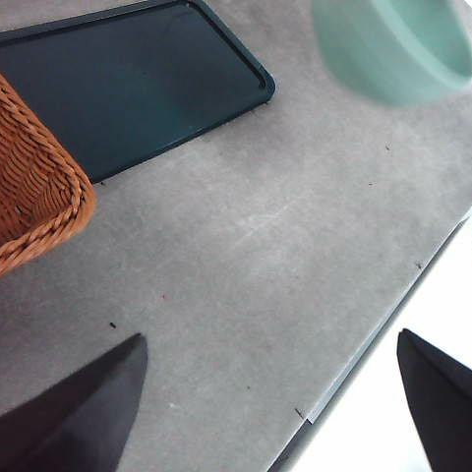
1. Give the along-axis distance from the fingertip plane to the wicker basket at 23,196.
0.206 metres
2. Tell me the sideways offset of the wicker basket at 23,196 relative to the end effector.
left 0.180 metres
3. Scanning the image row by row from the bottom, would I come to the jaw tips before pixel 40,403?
no
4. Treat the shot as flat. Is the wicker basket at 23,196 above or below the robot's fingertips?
above
